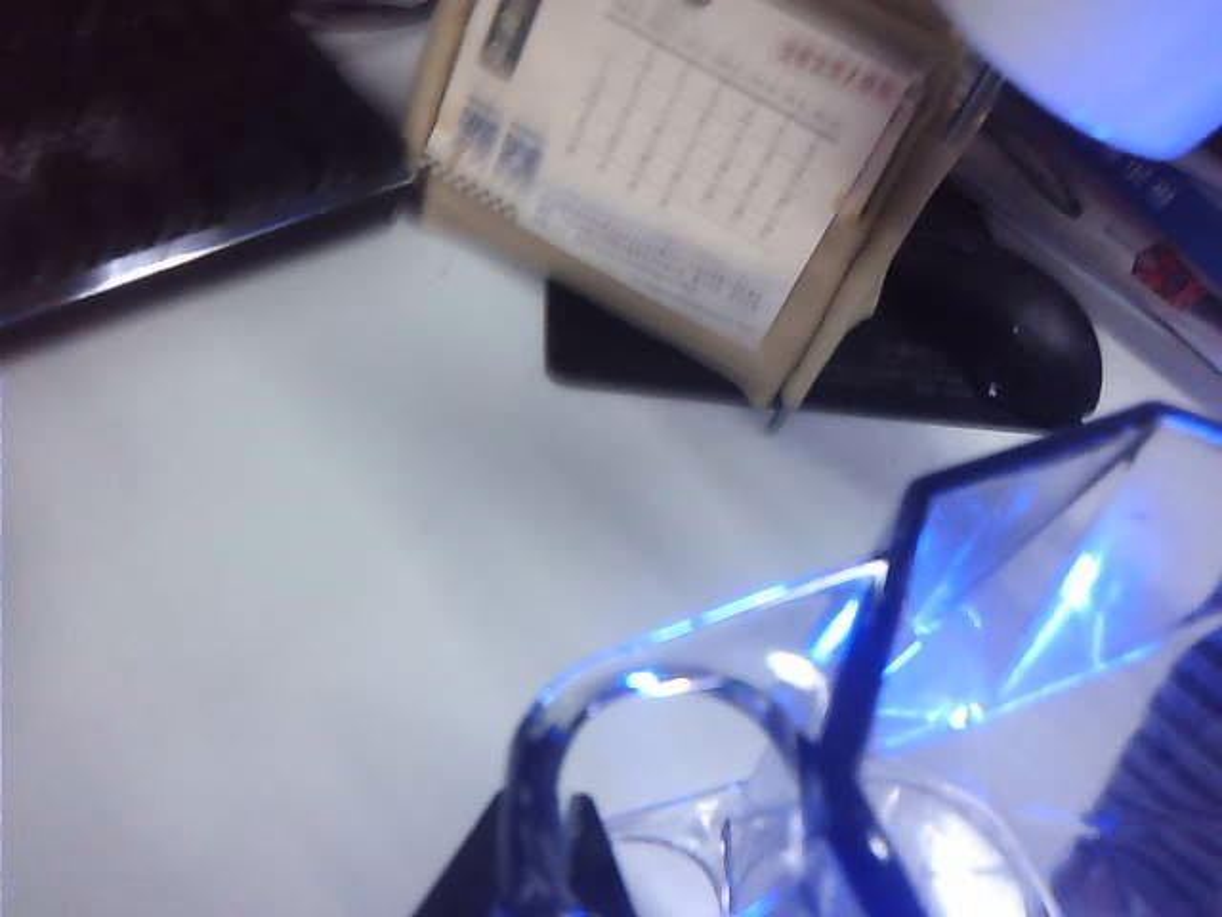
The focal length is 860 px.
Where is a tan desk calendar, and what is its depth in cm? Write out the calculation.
Location: (718, 167)
Endpoints: (424, 203), (923, 203)
Size in the image = 923 - 424 = 499 px
Actual size ≈ 19.9 cm
Depth = focal length · actual size / size in the image = 860 · 19.9 / 499 = 34.3 cm
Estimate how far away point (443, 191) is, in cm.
36.2
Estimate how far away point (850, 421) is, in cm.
36.9
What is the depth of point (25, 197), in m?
0.278
